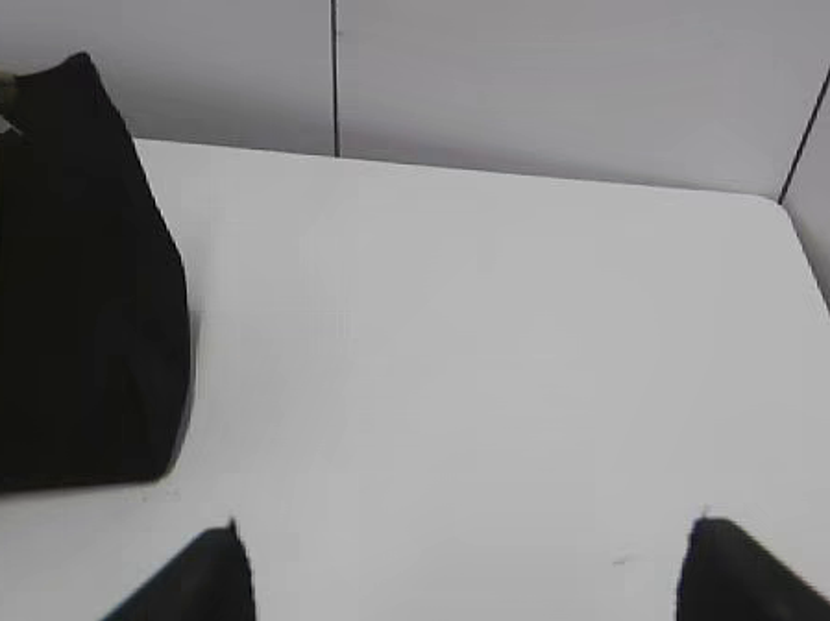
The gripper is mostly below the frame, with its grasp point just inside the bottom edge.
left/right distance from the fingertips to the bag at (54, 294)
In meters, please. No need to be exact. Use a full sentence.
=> I need to move sideways to line up with the bag at (54, 294), and the move is 0.19 m left.
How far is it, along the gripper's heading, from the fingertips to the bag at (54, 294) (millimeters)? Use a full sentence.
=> Along the tool axis, the bag at (54, 294) sits beyond the tool tip by 317 mm.
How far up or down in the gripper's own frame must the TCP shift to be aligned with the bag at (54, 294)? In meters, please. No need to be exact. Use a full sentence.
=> For the arm to point straight at the bag at (54, 294), its up/down shift in the tool frame is 0.05 m down.
